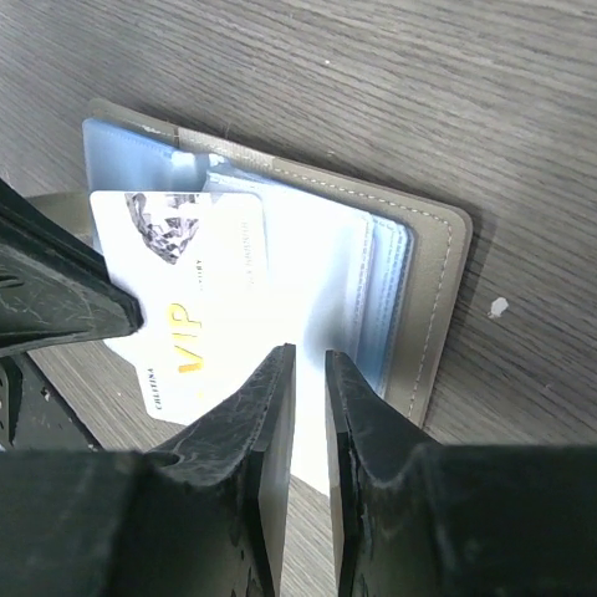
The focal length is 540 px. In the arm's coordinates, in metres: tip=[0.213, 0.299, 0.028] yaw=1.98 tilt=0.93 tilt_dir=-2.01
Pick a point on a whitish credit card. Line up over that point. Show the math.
Whitish credit card: pixel (183, 239)
Where the gripper would land: (316, 357)
Gap right in the image ≈ -0.039 m
Gap up in the image ≈ 0.031 m
Image right, in the arm's axes = (cos(yaw), sin(yaw)) = (cos(1.98), sin(1.98)) = (-0.398, 0.917)
Image up, in the arm's axes = (-sin(yaw), cos(yaw)) = (-0.917, -0.398)
Move = gap right × image right + gap up × image up = -0.039 × (-0.398, 0.917) + 0.031 × (-0.917, -0.398) = (-0.013, -0.048) m
Goal = tip + move = (0.213, 0.299) + (-0.013, -0.048) = (0.200, 0.251) m
Distance to move = √((-0.013)² + (-0.048)²) = 0.050 m
Lined up already (within 0.02 m)? 0.050 ≥ 0.02, so no
